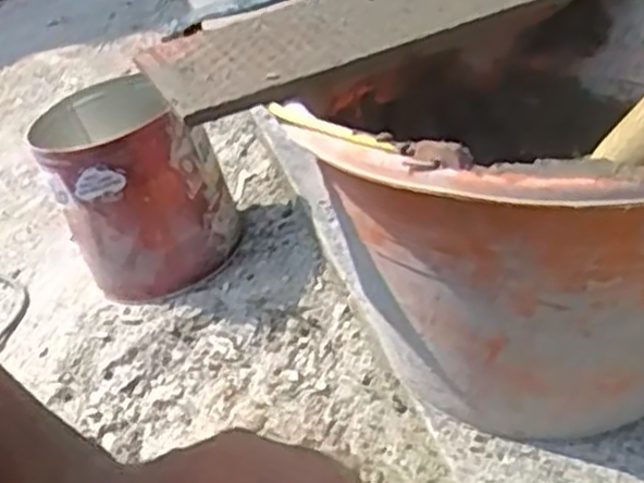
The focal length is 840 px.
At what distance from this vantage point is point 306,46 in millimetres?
483

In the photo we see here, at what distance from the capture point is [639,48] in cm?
54.7

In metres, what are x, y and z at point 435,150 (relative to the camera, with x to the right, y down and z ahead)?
(0.049, -0.040, 0.367)

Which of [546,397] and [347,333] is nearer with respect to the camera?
[546,397]

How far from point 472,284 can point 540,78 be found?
0.229 metres

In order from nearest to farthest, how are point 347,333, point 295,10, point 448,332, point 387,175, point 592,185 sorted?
point 592,185
point 387,175
point 448,332
point 295,10
point 347,333

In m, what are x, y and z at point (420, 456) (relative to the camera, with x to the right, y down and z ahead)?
(0.063, 0.138, 0.546)

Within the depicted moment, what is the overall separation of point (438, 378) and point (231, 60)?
0.713ft

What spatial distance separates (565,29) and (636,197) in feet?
0.802

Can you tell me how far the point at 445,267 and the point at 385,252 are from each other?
39mm

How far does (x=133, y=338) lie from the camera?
70.2cm

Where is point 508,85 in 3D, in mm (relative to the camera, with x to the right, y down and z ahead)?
(134, -113, 607)

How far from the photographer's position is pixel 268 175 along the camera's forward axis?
0.863 meters

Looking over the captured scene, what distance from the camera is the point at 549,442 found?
19.09 inches

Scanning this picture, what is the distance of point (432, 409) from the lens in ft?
1.690

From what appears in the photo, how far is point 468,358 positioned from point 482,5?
203 millimetres

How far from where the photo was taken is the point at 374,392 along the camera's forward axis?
609mm

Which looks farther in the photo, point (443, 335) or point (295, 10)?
point (295, 10)

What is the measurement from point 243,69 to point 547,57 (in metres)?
0.227

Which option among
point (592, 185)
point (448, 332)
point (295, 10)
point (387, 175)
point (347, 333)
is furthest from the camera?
point (347, 333)

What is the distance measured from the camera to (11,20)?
1.785m

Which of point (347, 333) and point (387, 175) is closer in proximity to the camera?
point (387, 175)

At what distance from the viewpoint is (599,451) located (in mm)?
478
